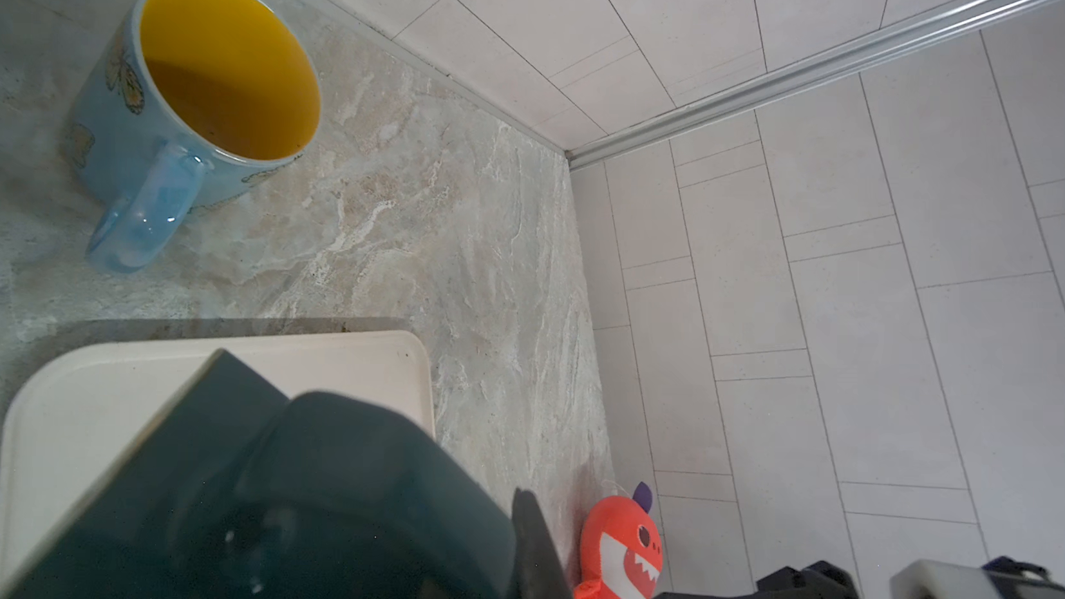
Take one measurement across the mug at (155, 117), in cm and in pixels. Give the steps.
True size ≈ 12.8 cm
Endpoints: (77, 173), (286, 26)
Size in the image = √((286 − 77)² + (173 − 26)²) = 256 px
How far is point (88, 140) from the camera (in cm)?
21.0
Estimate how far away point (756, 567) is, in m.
0.66
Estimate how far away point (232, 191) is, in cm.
22.6
